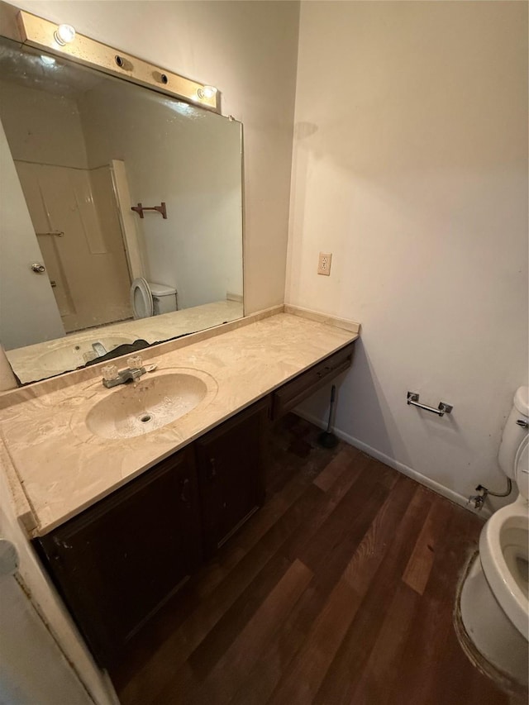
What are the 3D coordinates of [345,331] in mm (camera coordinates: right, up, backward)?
(458, 117, -1571)

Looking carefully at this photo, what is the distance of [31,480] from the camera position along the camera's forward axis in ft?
2.14

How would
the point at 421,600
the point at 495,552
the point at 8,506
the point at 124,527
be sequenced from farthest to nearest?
1. the point at 421,600
2. the point at 495,552
3. the point at 124,527
4. the point at 8,506

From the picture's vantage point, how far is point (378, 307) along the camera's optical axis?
1437 millimetres

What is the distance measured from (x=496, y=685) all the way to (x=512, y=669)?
0.09 metres

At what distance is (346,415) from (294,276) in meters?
0.96

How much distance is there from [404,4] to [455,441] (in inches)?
72.3

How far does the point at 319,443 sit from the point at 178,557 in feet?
3.69

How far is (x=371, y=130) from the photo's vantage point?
124 cm

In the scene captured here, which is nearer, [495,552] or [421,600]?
[495,552]

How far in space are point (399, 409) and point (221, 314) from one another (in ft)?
3.66

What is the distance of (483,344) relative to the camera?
1175mm

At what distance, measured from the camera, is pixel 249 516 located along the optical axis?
4.13 feet

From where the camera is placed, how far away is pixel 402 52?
1092 mm

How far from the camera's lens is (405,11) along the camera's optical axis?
105 cm

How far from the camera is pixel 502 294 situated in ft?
3.55

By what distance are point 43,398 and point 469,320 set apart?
1675mm

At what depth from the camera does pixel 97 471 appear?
680 millimetres

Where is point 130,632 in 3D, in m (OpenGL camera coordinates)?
(-0.42, -0.88, -0.87)

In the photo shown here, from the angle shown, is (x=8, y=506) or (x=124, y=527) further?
(x=124, y=527)

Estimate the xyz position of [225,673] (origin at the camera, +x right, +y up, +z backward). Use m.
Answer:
(-0.13, -1.06, -0.91)

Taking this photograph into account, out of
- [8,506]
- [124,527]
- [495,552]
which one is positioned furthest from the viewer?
[495,552]

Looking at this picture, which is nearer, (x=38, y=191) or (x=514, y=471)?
(x=38, y=191)
